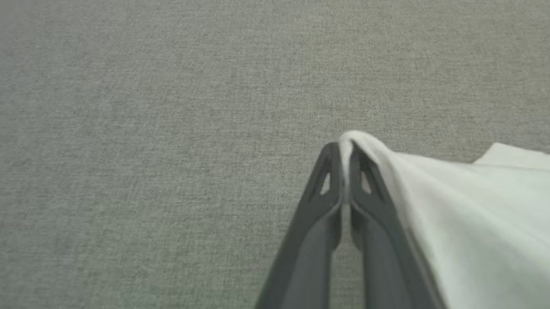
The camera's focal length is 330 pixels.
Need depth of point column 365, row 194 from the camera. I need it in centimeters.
7.9 cm.
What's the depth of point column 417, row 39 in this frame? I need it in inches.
7.6 in.
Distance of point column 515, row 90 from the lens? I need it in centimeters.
16.1 cm.
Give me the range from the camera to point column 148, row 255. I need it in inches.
5.6 in.
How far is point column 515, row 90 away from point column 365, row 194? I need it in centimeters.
14.6 cm.
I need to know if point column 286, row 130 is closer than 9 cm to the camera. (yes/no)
No.
